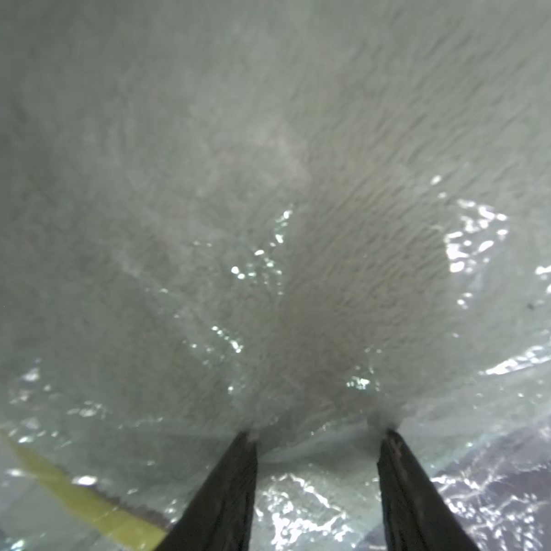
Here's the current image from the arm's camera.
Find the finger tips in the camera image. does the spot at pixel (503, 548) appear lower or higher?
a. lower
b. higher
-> a
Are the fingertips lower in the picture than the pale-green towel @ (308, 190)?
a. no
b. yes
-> b
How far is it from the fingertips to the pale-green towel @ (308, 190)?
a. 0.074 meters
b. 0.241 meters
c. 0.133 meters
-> a
